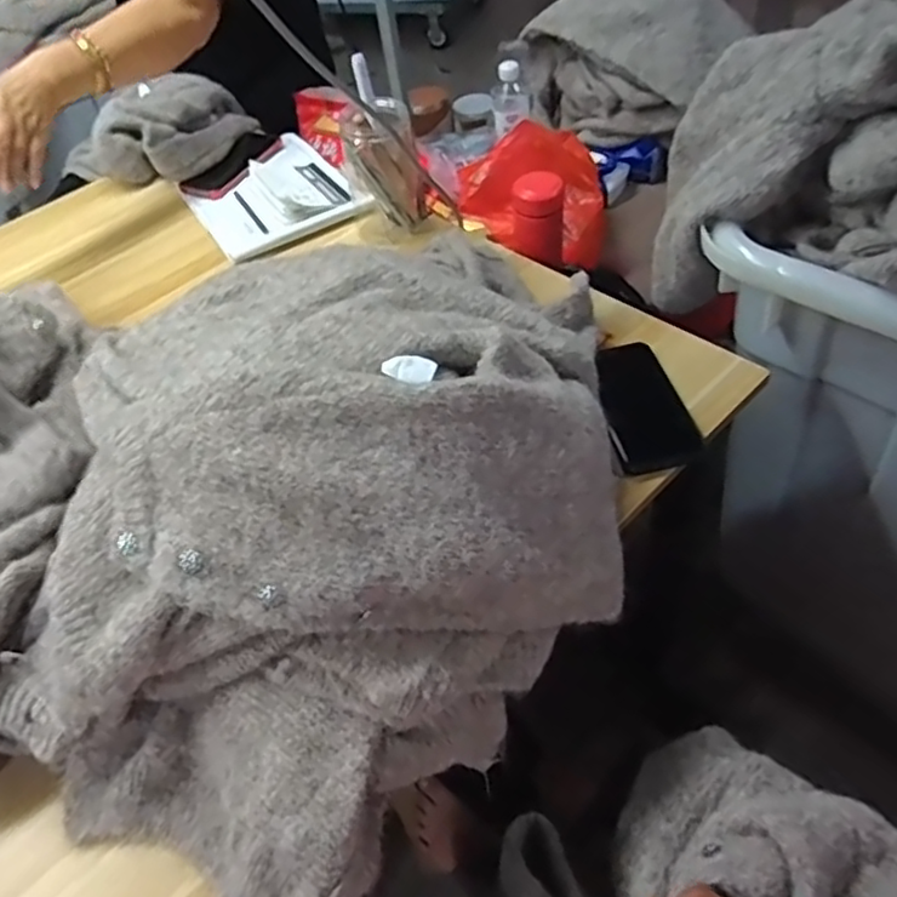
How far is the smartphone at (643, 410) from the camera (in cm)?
67.7
